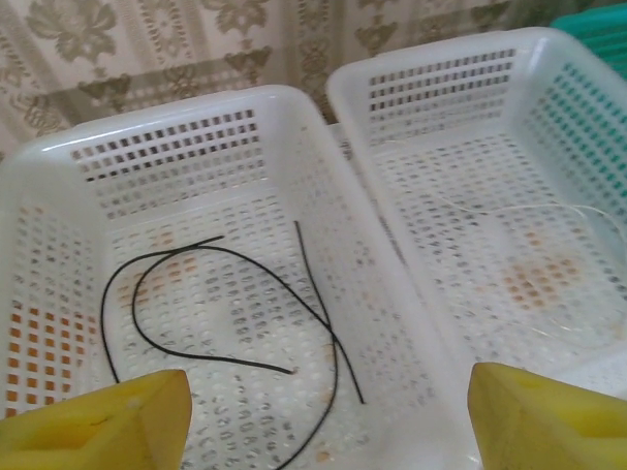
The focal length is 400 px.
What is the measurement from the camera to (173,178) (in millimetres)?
398

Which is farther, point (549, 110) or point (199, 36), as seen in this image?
point (549, 110)

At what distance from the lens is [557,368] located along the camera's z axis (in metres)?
0.324

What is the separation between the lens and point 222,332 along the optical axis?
0.347m

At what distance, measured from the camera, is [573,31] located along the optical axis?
43.4 centimetres

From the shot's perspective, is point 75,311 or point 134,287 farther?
point 134,287

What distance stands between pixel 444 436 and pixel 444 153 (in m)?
0.323

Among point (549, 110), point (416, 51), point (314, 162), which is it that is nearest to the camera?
point (314, 162)

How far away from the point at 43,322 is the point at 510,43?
0.490 metres

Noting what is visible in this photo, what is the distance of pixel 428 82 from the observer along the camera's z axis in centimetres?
41.7

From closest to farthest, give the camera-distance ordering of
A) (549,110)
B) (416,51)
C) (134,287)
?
(134,287), (416,51), (549,110)

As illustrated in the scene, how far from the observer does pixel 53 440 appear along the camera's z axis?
0.071 meters

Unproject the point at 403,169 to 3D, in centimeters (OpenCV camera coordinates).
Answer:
(10.0, -7.2, 44.5)

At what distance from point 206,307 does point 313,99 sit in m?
0.271

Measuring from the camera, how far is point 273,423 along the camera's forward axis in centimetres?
30.7

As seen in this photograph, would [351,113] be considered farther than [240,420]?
Yes

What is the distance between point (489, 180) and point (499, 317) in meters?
0.160

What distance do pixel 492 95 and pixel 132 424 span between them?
0.483m

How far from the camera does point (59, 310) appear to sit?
0.309 meters

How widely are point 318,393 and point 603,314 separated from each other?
0.852 ft

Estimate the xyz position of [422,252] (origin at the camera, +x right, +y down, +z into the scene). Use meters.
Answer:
(0.106, 0.017, 0.387)

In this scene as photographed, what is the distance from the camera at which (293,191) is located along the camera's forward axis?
40.4 cm

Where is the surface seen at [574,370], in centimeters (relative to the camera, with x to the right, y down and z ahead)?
(21.6, 11.2, 32.4)
